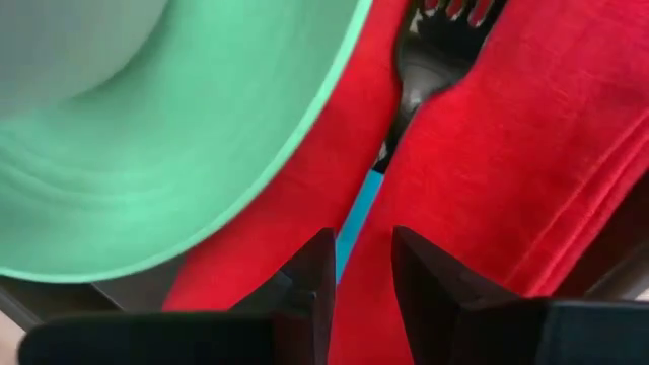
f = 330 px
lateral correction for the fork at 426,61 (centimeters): 1.9 right
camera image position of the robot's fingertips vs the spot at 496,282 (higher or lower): higher
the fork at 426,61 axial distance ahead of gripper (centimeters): 1.3
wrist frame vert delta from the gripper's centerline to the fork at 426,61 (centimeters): 5.5 up
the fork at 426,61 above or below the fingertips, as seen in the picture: above
